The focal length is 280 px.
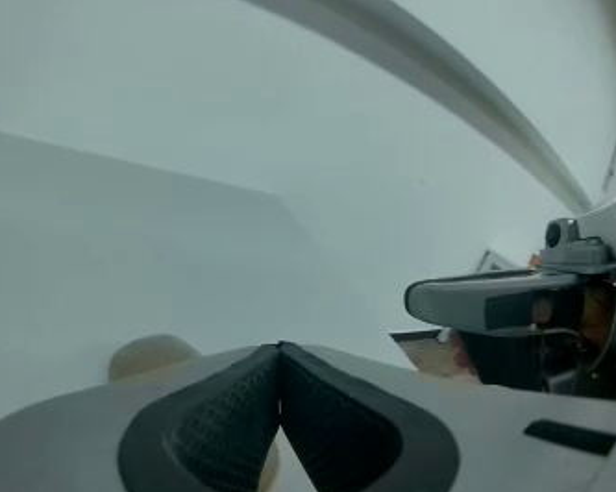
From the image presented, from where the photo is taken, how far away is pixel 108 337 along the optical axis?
10.27 inches

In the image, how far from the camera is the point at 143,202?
0.581 metres

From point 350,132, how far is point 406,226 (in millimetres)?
605

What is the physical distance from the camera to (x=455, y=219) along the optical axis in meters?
1.562

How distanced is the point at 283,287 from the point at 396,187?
0.962m

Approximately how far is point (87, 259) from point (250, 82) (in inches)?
30.05

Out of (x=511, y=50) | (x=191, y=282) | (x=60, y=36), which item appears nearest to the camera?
(x=191, y=282)

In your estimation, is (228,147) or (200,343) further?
(228,147)

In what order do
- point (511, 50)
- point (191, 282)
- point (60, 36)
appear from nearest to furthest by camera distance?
point (191, 282) < point (60, 36) < point (511, 50)

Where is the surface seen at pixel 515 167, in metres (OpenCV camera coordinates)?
(1.366, -0.469, 1.601)

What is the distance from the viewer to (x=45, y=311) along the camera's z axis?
0.785 feet

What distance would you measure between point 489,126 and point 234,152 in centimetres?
137.8

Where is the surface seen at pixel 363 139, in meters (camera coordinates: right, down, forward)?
(0.234, -0.429, 1.090)

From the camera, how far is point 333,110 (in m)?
0.983

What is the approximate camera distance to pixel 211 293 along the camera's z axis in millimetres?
408

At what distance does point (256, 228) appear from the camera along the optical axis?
69.2 centimetres

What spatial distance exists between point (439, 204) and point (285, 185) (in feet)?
2.883

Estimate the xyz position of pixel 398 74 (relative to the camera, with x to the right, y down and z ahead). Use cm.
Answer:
(39.2, -68.9, 101.1)

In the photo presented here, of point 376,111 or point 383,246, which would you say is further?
point 383,246

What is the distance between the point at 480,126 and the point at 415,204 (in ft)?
1.867

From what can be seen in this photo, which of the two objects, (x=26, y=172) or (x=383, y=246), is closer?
(x=26, y=172)

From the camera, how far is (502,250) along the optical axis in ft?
6.489

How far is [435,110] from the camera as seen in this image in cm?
116.1
